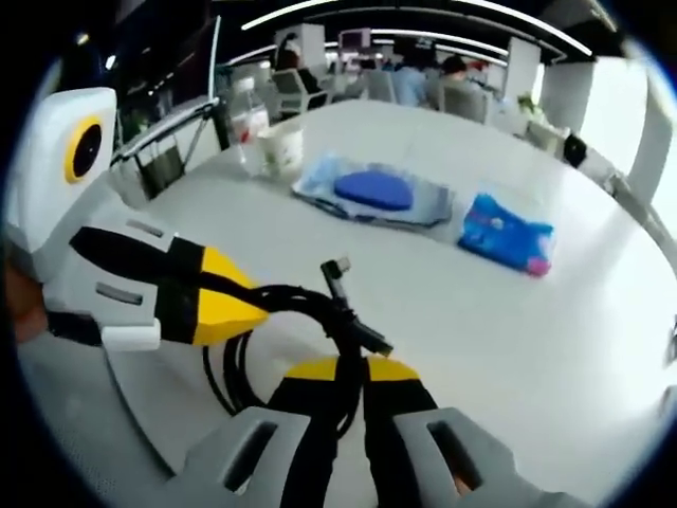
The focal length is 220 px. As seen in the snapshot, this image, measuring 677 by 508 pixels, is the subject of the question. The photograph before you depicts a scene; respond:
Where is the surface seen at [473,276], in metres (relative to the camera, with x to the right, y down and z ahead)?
(0.130, 0.020, 0.208)

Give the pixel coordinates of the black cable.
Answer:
(307,307)

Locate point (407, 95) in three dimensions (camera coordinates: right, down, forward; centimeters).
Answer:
(50.1, -137.0, 148.9)

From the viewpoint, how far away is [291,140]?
0.282 metres

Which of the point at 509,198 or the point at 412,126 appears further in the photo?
the point at 412,126

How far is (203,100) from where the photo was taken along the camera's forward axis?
1.145 feet

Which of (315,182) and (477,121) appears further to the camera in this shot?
(477,121)

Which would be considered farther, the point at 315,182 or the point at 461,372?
the point at 315,182

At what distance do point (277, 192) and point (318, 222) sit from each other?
10.5cm

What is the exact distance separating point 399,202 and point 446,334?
0.166 m

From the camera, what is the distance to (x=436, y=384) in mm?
142

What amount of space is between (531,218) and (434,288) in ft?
0.835

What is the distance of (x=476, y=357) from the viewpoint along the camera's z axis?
6.03 inches

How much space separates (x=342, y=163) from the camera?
33.7 cm

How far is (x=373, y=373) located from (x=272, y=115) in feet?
14.647

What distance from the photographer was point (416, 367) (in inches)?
6.03

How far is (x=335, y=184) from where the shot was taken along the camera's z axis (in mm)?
299

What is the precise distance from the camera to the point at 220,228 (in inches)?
10.53
